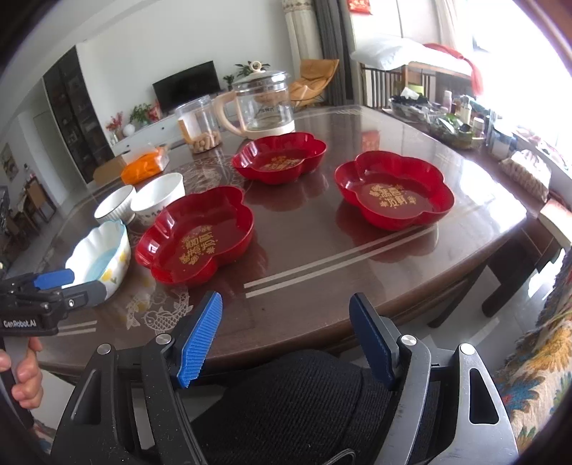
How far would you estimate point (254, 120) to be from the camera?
546 millimetres

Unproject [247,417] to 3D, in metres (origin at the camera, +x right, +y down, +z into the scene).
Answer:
(-0.026, 0.131, 0.119)

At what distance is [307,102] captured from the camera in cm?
189.1

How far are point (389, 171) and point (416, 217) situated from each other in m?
0.15

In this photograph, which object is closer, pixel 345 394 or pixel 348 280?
pixel 345 394

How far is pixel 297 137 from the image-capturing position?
44.9cm

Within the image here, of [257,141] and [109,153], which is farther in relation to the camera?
[109,153]

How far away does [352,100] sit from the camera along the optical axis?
222.9cm

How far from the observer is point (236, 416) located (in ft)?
0.40

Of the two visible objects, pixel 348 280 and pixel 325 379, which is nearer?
pixel 325 379

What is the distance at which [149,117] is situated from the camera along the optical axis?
7.555ft

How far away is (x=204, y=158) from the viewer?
55.5cm

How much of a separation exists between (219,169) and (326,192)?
271 millimetres

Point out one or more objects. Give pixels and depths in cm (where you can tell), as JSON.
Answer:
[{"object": "glass kettle", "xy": [261, 104]}, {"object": "scalloped white-and-blue bowl", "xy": [100, 254], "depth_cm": 32.7}, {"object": "orange tissue pack", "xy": [145, 165], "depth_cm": 53.7}]

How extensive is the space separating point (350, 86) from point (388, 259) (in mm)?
2709

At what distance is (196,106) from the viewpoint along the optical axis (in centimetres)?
50.2

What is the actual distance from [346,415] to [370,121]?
704 mm

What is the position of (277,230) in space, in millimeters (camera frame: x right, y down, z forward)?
(-7, -10, 304)
